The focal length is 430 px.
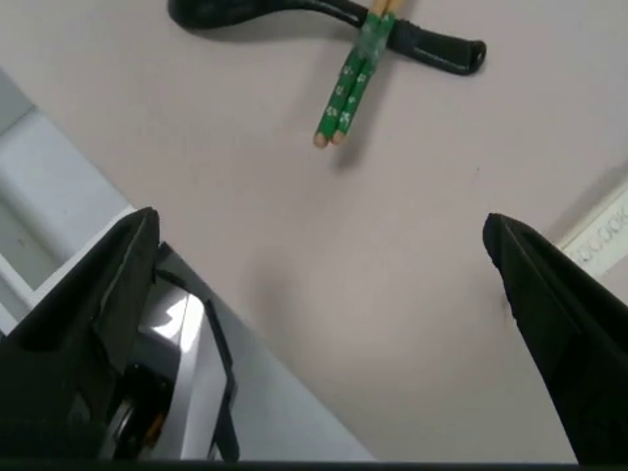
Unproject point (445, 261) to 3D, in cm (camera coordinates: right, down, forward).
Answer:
(5.7, 1.1, 18.6)

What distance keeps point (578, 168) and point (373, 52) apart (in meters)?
0.11

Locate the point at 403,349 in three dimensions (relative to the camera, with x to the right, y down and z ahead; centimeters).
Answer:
(3.7, 4.7, 17.5)

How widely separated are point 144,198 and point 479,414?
164 millimetres

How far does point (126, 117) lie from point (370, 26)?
0.380 feet

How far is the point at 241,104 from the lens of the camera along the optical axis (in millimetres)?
191

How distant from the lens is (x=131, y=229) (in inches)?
4.05

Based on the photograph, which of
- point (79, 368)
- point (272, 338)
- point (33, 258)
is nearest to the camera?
point (79, 368)

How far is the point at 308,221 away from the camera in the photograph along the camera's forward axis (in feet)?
0.60

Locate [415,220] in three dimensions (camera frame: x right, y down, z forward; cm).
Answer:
(4.5, -0.7, 18.8)

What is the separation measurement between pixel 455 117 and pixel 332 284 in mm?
100

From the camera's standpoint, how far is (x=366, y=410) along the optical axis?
167mm

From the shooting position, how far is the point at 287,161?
0.615ft

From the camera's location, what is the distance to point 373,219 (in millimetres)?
186

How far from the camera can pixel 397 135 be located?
0.645ft

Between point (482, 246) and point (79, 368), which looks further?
point (482, 246)

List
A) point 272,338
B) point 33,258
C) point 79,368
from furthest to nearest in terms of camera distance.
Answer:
point 33,258 → point 272,338 → point 79,368

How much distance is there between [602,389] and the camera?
7.9cm

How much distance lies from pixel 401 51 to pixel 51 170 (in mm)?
559

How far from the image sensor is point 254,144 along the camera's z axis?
188 millimetres

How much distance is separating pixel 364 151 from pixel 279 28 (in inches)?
2.94

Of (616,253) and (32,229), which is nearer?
(616,253)

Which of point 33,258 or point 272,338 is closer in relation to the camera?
point 272,338
